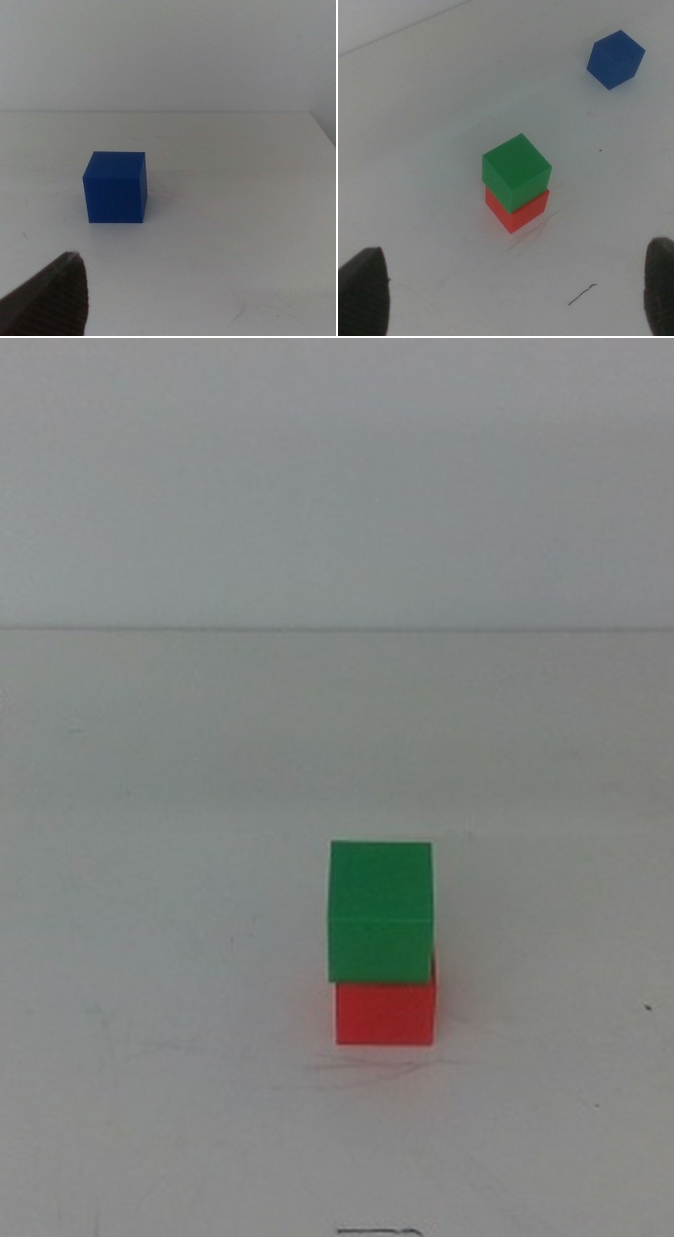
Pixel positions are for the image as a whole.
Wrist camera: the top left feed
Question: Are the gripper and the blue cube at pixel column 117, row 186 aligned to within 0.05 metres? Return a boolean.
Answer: false

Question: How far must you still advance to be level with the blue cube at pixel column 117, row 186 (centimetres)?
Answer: Roughly 25.5 centimetres.

